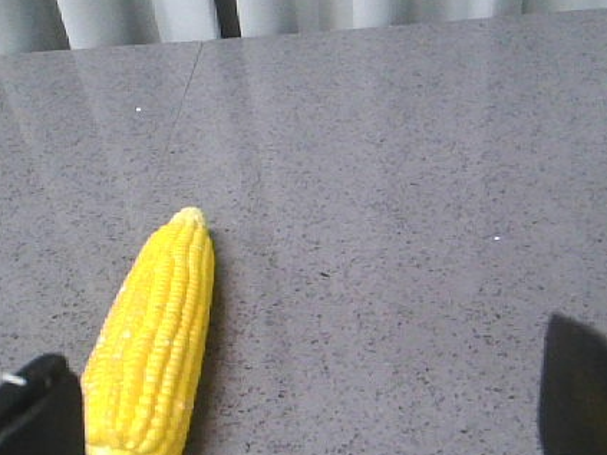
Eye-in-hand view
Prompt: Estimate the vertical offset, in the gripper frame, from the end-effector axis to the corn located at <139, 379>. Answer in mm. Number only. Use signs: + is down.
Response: 105

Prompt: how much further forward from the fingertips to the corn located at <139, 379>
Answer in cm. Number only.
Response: 15.9

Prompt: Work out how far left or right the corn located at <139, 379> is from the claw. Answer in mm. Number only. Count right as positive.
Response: -73

